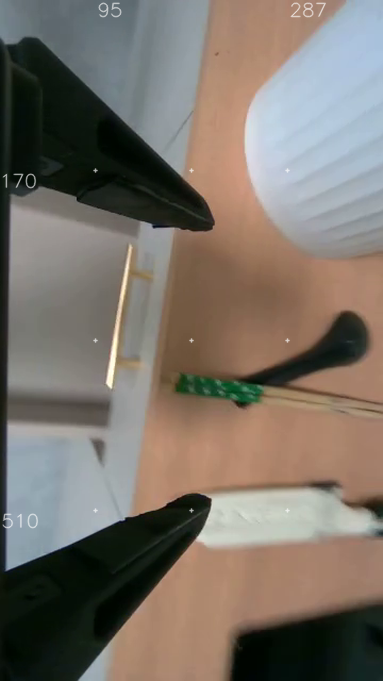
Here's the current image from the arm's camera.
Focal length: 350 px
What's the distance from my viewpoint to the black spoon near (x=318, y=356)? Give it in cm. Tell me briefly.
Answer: 30 cm.
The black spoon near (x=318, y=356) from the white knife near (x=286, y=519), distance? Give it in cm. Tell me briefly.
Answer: roughly 15 cm
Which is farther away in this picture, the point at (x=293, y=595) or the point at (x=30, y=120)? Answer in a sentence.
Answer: The point at (x=293, y=595) lies farther out.
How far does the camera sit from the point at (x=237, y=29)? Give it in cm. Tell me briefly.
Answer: Roughly 27 cm.
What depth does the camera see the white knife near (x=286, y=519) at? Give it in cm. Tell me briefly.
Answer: 32 cm from the camera.
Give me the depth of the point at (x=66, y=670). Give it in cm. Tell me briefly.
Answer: 7 cm or so.
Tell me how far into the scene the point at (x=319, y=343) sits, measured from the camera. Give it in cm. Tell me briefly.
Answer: Approximately 33 cm.
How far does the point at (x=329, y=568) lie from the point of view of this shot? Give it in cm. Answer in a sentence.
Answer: Its depth is about 35 cm.
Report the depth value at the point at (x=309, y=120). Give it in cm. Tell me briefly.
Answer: 20 cm.
